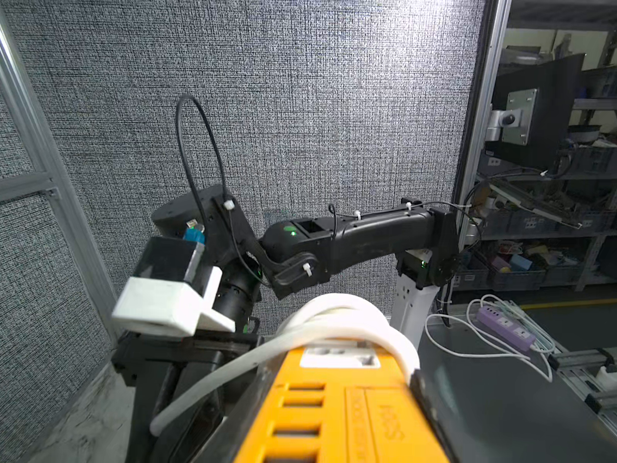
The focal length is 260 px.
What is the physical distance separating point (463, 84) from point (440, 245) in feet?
1.49

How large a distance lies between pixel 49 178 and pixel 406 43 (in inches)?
33.76

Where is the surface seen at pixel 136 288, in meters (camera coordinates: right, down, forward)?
(-0.089, 0.028, 0.145)

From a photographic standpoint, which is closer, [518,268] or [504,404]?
[504,404]

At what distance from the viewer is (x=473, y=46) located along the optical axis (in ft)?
1.90

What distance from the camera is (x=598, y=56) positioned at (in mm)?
1828

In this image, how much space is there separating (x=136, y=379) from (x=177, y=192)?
58.2 centimetres

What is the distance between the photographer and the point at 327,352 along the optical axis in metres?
0.09

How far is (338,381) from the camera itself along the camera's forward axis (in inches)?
2.85

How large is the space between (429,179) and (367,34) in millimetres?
361

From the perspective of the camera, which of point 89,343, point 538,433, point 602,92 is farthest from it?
point 602,92

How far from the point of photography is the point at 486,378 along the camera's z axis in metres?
0.61

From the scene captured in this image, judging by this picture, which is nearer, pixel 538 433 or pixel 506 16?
pixel 538 433

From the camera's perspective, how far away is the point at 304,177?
685mm

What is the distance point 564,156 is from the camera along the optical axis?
47.5 cm

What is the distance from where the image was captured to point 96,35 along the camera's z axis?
584mm

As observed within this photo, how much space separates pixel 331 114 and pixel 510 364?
779 mm

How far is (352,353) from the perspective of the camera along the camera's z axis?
0.285 ft

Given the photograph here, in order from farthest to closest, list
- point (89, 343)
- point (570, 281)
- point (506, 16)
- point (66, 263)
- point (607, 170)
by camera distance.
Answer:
1. point (570, 281)
2. point (607, 170)
3. point (89, 343)
4. point (66, 263)
5. point (506, 16)

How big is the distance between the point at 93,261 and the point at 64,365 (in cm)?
23.5

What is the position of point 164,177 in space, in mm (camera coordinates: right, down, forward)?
(-349, -123, 683)

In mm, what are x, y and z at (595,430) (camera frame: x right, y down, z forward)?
(622, 404, 486)
